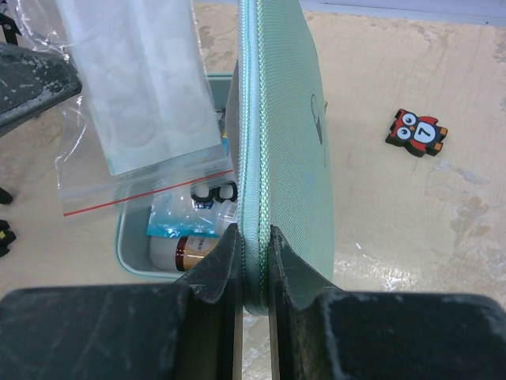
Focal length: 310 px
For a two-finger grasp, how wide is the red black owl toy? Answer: 3in
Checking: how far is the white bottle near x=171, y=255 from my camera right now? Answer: 16in
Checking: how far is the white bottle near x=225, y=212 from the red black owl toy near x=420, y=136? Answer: 11in
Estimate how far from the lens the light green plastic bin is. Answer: 14in
